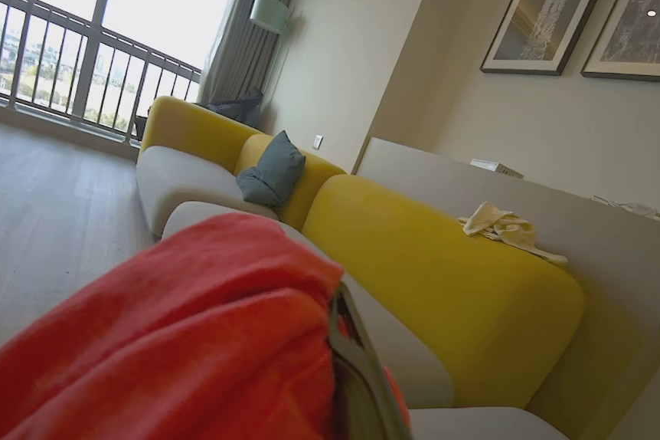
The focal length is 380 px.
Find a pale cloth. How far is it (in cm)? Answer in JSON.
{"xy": [492, 222], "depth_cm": 100.2}
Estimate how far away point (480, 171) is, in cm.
129.3
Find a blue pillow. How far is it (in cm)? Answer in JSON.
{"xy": [268, 180], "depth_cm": 179.4}
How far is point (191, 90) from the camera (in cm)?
325.4
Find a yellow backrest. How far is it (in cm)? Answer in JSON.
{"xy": [485, 301], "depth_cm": 88.0}
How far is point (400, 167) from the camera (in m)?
1.630
